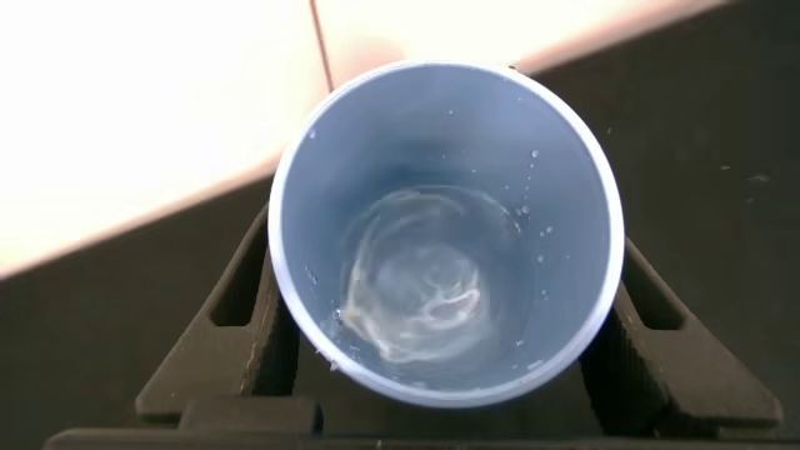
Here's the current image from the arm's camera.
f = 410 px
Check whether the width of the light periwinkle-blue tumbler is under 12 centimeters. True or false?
True.
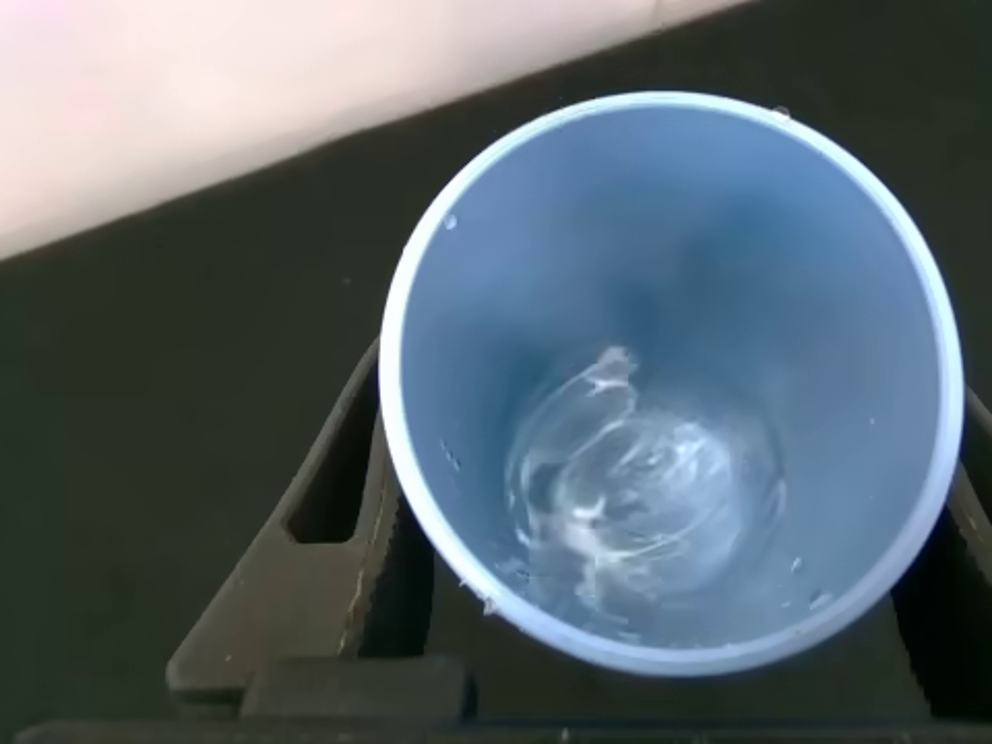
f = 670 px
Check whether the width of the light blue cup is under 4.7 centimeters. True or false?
False.
